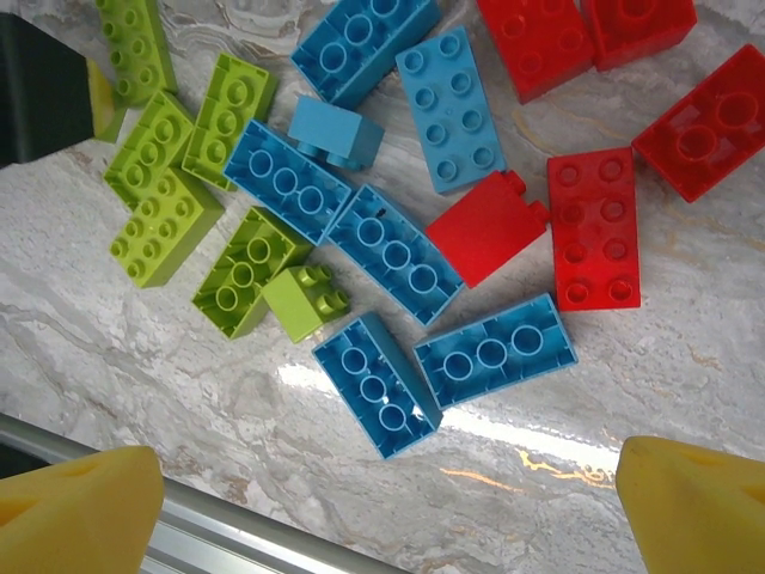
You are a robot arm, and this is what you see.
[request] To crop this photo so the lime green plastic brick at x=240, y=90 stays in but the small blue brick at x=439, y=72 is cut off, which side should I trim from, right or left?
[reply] right
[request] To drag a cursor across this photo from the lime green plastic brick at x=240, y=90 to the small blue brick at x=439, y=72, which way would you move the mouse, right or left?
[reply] right
